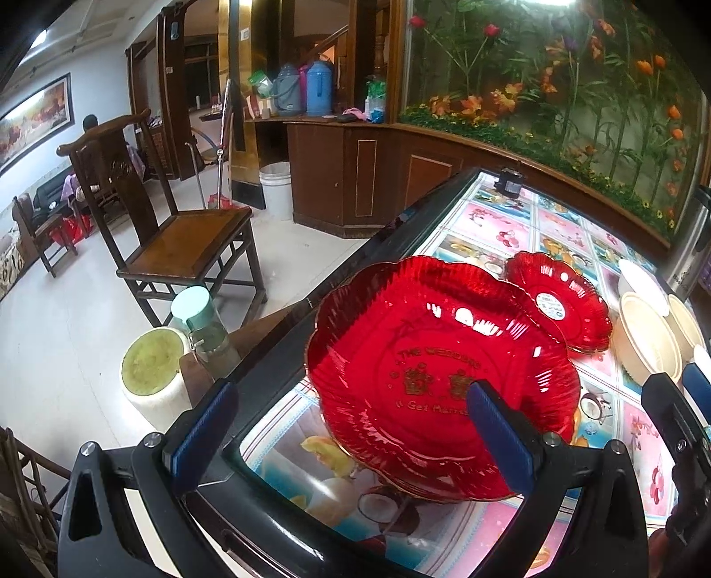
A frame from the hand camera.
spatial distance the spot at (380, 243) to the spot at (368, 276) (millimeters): 117
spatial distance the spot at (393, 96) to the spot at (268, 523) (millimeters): 1554
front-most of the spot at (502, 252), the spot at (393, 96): spot at (502, 252)
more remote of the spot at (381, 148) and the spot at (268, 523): spot at (381, 148)
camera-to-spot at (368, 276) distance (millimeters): 233
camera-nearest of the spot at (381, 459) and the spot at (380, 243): spot at (381, 459)
